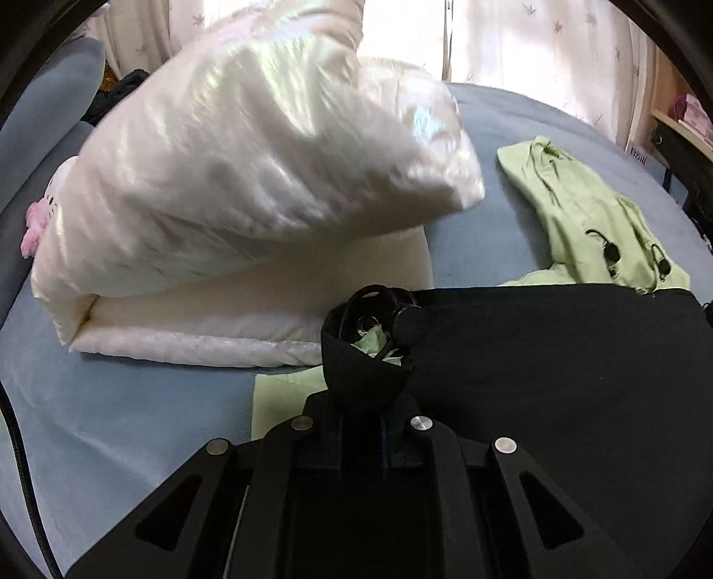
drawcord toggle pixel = [408, 322]
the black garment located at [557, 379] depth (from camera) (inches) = 4
